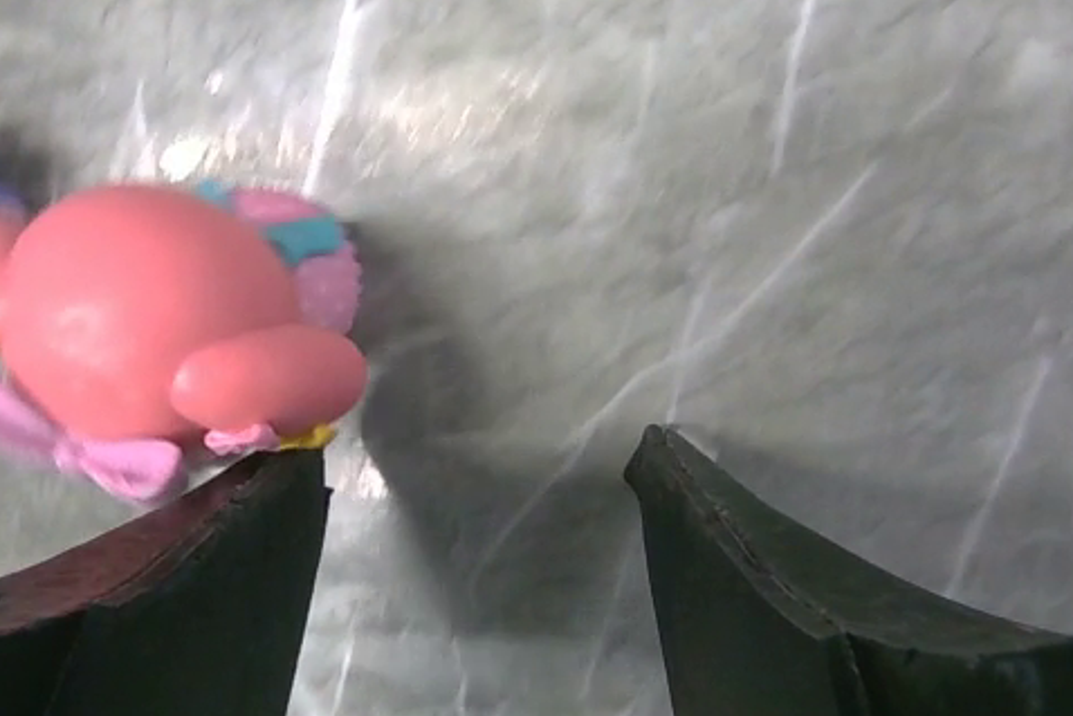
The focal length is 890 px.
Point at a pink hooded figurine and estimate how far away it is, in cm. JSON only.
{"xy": [164, 326], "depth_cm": 10.9}
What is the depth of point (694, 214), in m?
0.145
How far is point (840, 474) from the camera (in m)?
0.145
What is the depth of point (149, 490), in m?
0.111
